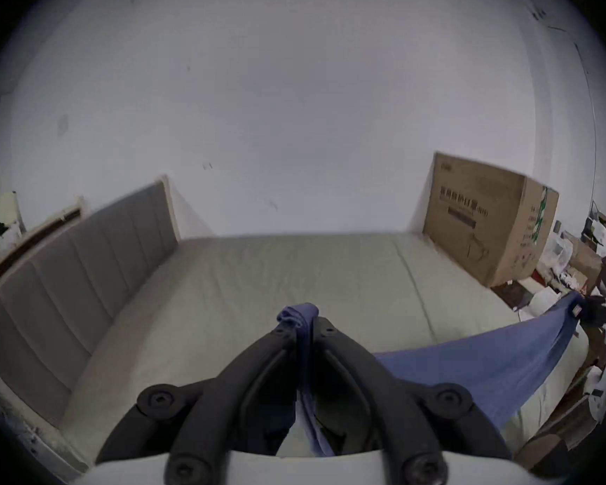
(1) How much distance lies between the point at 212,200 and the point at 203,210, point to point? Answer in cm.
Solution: about 8.1 cm
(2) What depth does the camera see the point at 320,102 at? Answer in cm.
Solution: about 79.7 cm
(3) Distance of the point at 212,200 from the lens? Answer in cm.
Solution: about 98.4 cm
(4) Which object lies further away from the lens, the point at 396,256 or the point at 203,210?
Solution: the point at 203,210
